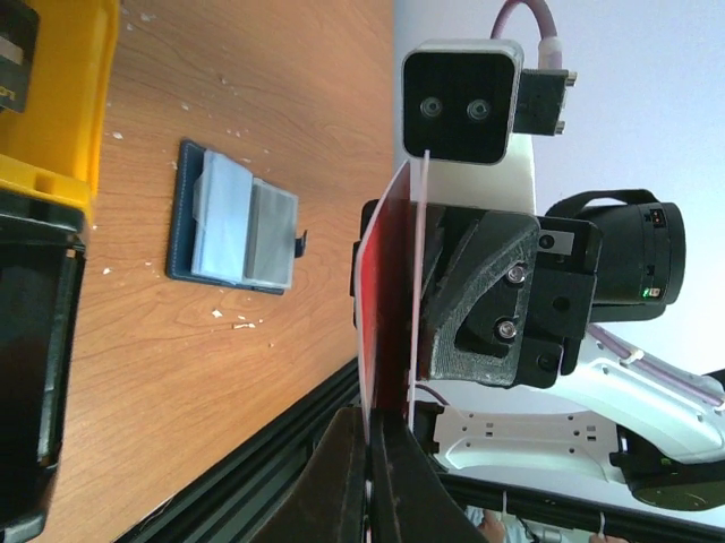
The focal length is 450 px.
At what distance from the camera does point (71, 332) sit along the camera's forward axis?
0.685 ft

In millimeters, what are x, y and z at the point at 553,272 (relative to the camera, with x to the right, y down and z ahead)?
(79, 0, 180)

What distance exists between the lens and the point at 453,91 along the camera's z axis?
0.538ft

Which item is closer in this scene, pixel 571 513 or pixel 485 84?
pixel 485 84

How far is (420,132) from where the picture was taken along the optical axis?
6.96 inches

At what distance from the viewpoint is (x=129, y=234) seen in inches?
11.18

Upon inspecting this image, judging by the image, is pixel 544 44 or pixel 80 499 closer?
pixel 544 44

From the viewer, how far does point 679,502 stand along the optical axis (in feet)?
1.252

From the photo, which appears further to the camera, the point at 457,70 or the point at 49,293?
the point at 49,293

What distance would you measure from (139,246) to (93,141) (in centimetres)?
8.9

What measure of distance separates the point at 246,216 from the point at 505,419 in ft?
1.205

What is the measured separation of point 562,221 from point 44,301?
0.227m

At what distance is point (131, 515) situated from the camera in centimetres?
29.1

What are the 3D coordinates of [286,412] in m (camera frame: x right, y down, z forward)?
(-0.079, 0.152, 0.480)

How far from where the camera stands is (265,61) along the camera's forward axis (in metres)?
0.423

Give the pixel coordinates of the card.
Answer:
(385, 294)

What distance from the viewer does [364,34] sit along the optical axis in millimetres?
666

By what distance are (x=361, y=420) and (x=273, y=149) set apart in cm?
39.5
